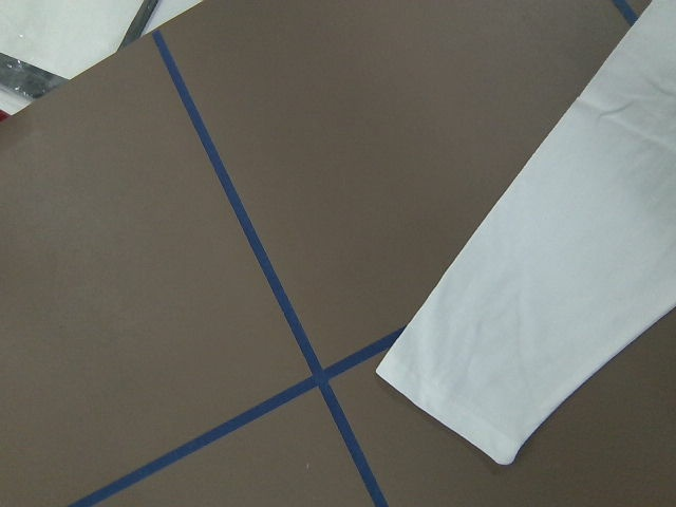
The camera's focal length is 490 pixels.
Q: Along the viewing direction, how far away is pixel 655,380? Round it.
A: 0.39 m
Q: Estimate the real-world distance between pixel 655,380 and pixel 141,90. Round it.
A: 0.55 m
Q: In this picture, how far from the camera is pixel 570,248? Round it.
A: 0.42 m
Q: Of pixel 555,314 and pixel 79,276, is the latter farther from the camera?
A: Yes
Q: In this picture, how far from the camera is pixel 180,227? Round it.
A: 0.48 m
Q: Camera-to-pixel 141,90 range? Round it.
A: 0.51 m
